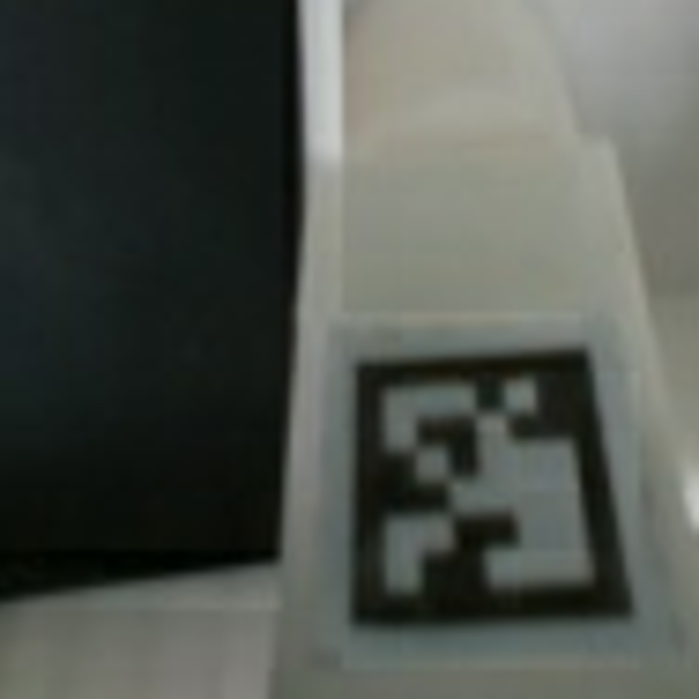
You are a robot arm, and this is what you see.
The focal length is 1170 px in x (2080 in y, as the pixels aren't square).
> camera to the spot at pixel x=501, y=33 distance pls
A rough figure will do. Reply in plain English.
Relative to the camera, the spot at pixel x=501, y=33 sits at a depth of 13 cm.
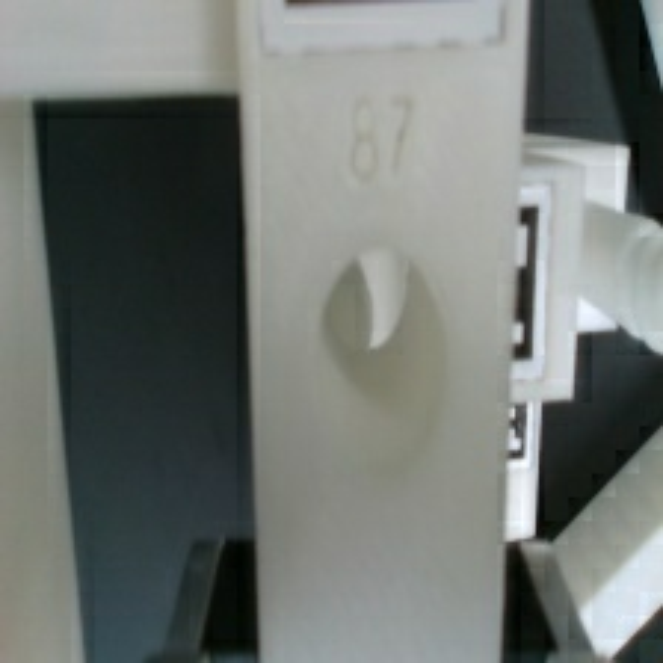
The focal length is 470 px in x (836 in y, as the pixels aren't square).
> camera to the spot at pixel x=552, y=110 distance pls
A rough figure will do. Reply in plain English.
Relative to the camera, the spot at pixel x=552, y=110 sits at a depth of 20 cm.
